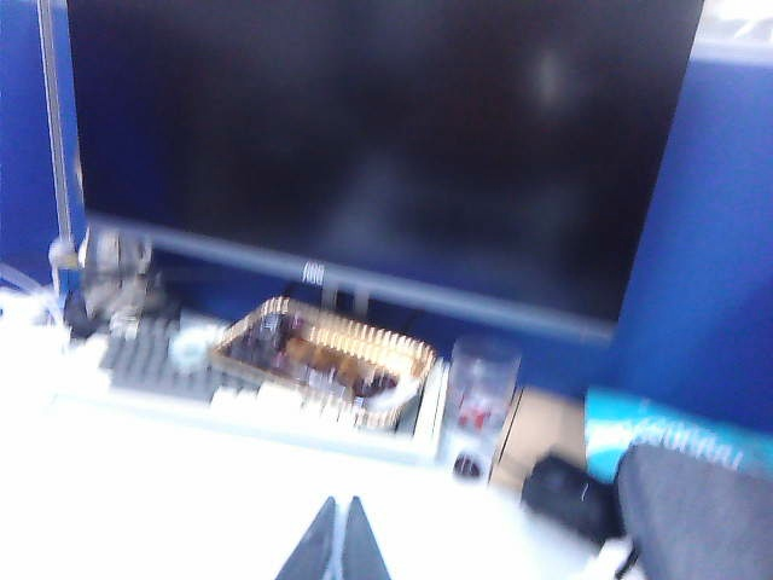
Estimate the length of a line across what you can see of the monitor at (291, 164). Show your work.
True span ~ 60.8 cm
Edge pixels: (82, 164), (660, 164)
Apparent span = 660 - 82 = 578 px
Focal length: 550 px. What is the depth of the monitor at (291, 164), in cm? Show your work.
Depth = focal length * true span / apparent span = 550 * 60.8 / 578 = 57.9 cm
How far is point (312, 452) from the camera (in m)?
0.581
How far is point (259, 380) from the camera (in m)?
0.606
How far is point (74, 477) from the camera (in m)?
0.512
